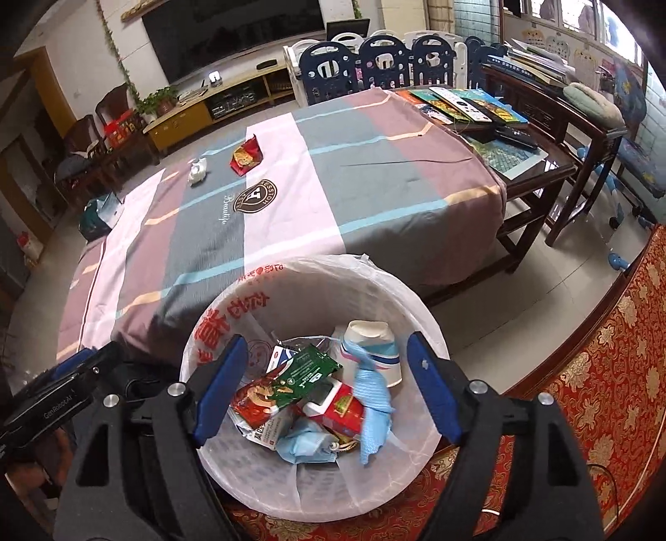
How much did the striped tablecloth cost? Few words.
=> Can't tell from a photo
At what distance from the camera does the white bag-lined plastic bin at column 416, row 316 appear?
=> 23.0 centimeters.
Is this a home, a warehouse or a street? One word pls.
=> Home
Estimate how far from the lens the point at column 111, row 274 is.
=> 38.9 centimeters.
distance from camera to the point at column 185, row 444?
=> 4.9 centimeters.
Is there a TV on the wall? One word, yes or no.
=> Yes
